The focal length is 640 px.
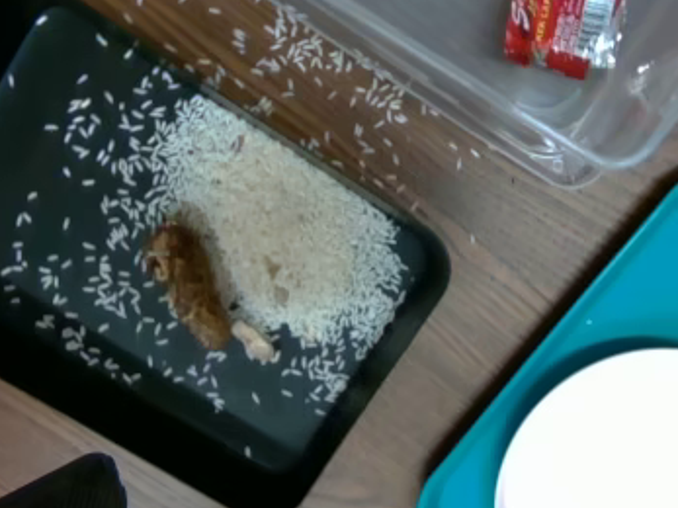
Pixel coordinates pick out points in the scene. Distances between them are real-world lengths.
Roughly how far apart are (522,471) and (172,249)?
0.24 meters

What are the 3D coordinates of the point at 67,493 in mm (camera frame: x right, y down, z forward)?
(-34, 31, 86)

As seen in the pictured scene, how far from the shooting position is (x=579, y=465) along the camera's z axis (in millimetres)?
367

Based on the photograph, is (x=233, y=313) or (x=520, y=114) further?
(x=233, y=313)

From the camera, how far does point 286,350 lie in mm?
376

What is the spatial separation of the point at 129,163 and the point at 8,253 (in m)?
0.09

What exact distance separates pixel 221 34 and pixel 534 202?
0.644 ft

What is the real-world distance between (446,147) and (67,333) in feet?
0.79

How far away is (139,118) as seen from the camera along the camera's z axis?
1.197 ft

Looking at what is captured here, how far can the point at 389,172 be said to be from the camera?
0.36 metres

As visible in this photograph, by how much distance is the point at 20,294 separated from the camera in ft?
1.26

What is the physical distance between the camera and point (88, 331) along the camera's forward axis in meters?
0.39

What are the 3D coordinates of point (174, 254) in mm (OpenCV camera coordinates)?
(-85, 1, 350)

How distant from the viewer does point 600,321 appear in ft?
1.18

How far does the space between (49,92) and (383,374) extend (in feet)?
0.79

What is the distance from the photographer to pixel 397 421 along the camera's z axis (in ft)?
1.24

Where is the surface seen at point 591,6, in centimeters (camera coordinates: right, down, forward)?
(13.1, -12.9, 31.8)

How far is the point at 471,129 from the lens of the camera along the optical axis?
35.4 centimetres

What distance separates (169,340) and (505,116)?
0.23 m
